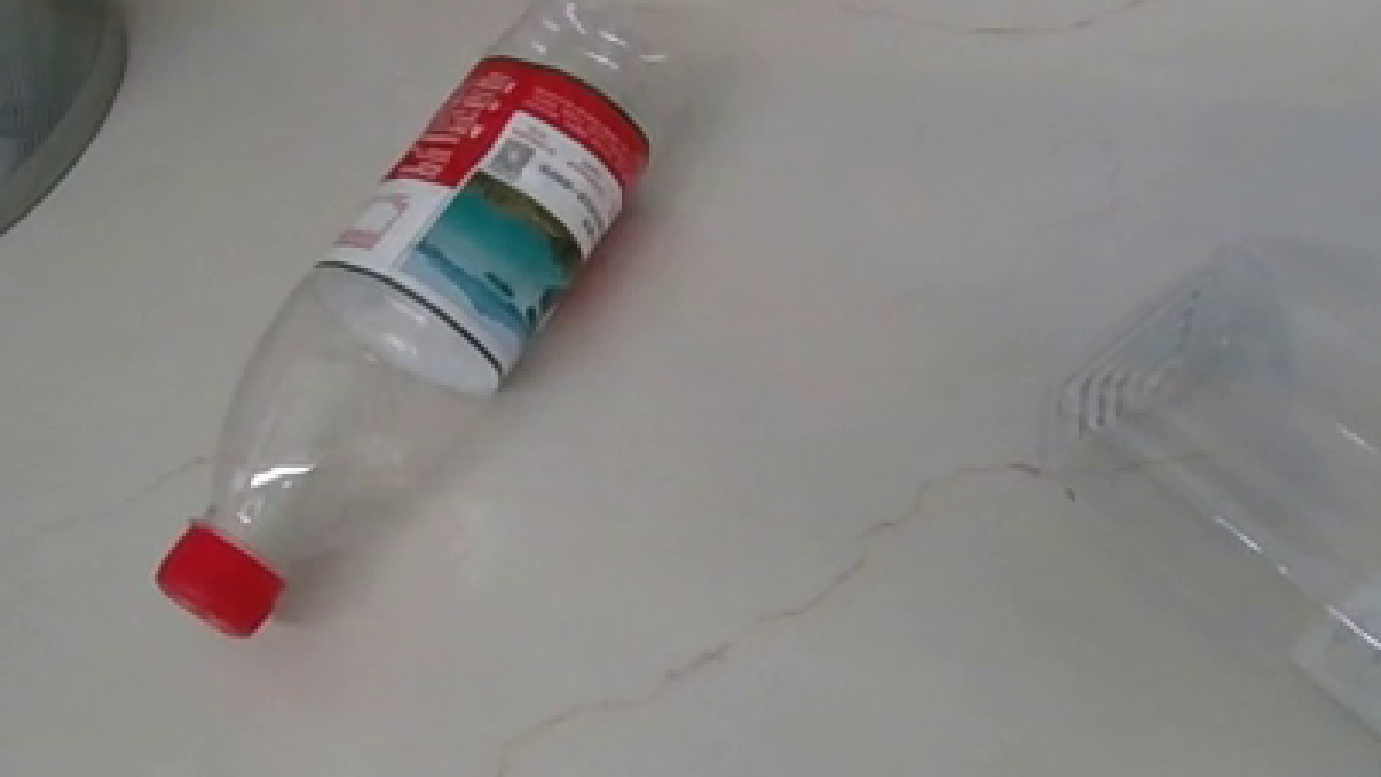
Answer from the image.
Would someone who claims the bottle at [424, 300] lies left of the image centre be mistaken?
A: yes
B: no
B
Is the bottle at [424, 300] closer to the right or left edge of the photo?
A: left
B: right
A
